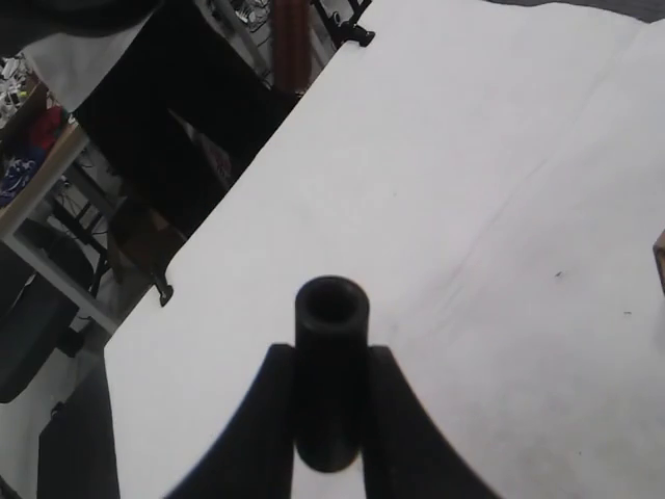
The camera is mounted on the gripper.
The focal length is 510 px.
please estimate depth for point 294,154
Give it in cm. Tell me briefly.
From the viewpoint of this photo, point 294,154 is 60.6 cm away.
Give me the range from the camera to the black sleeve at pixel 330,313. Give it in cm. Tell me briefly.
Along the camera's viewing axis, the black sleeve at pixel 330,313 is 10.9 cm out.
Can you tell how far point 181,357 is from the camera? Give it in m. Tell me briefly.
Along the camera's viewing axis, point 181,357 is 0.510 m out.
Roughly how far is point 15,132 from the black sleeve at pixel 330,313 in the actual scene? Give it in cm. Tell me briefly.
Between point 15,132 and the black sleeve at pixel 330,313, the distance is 124.5 cm.
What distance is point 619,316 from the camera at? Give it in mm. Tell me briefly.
Point 619,316 is at a depth of 284 mm.
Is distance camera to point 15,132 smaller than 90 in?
yep
